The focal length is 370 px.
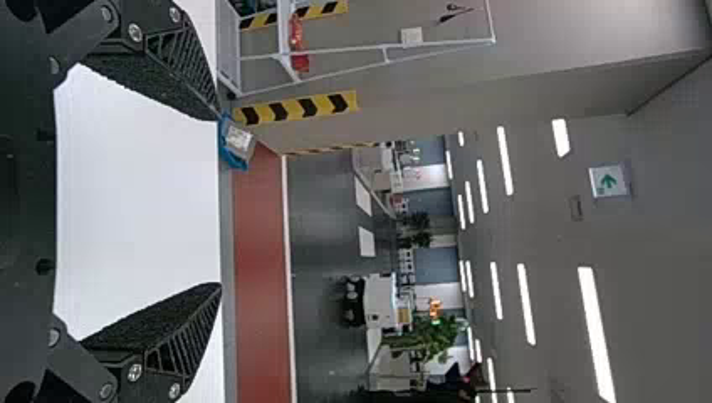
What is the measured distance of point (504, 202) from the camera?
6685 mm

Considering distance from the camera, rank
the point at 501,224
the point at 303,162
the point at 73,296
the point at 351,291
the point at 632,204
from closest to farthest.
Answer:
1. the point at 73,296
2. the point at 632,204
3. the point at 303,162
4. the point at 351,291
5. the point at 501,224

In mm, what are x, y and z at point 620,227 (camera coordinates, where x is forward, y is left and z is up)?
(2915, -2089, -223)

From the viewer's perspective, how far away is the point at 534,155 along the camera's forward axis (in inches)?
188.40

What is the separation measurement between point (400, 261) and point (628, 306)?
9.137 meters

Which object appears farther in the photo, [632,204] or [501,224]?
[501,224]

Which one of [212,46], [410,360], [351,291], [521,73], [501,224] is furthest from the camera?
[410,360]

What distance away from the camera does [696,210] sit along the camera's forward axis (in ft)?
6.946

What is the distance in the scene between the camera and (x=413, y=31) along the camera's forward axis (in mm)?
2155

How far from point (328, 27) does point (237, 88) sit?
67.5 centimetres

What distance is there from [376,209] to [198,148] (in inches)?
362.69

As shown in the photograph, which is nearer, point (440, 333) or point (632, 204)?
point (632, 204)

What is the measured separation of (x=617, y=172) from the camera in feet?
8.856

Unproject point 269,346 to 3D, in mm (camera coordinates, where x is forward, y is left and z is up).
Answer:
(2504, 634, -1013)

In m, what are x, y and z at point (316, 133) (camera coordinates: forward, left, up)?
(2.571, 0.316, 0.468)

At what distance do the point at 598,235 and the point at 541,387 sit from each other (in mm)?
3347

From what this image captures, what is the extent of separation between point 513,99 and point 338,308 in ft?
10.750

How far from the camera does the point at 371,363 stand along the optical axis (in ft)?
21.074

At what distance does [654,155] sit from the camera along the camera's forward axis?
2.430 meters

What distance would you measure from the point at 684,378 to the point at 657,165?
140.3 cm

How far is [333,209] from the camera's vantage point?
16.044 ft

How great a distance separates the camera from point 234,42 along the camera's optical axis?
2.250 meters

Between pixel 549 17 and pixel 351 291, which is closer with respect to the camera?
pixel 549 17
